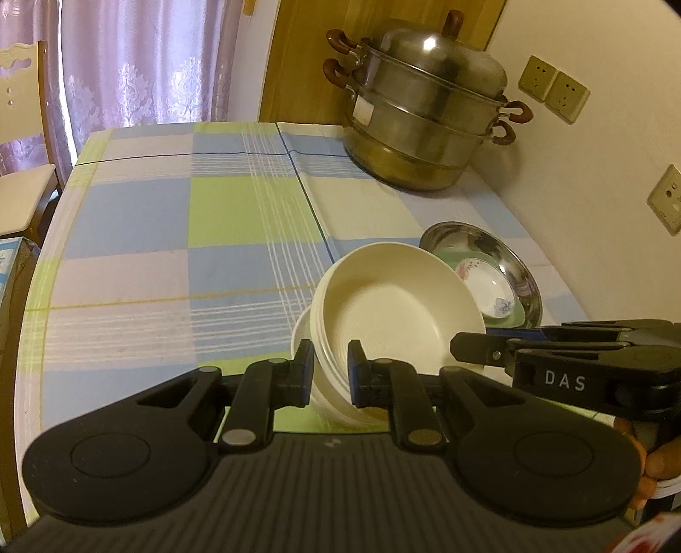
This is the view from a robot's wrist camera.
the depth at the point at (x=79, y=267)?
Around 292 mm.
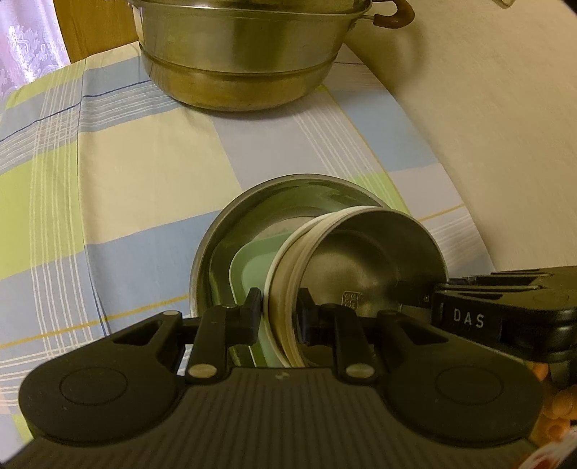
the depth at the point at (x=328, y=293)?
Around 186 mm.
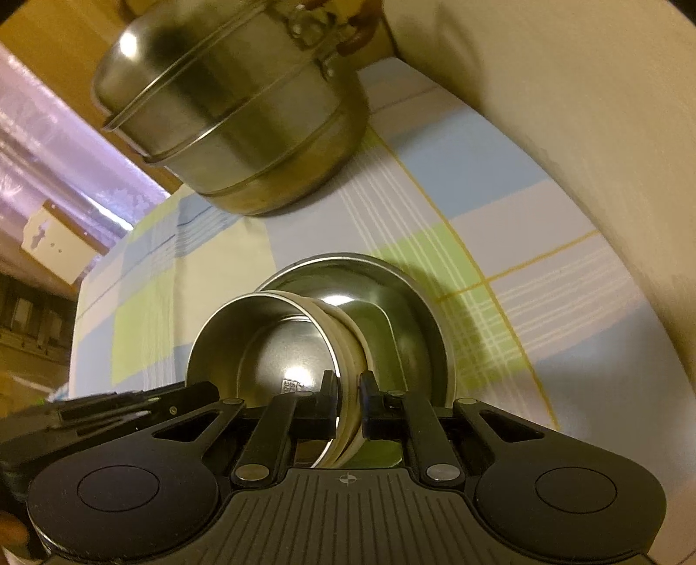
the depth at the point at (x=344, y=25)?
Around 245 mm.
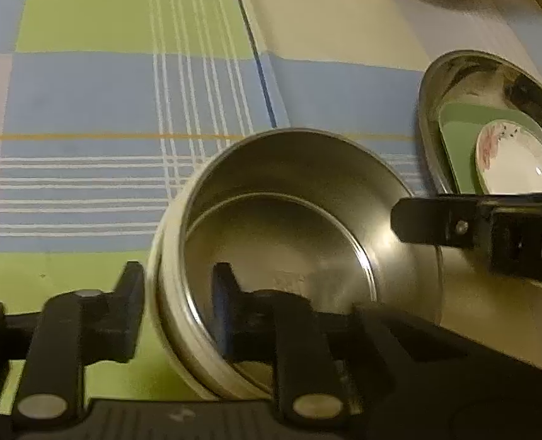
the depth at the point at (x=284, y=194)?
Around 208 mm.
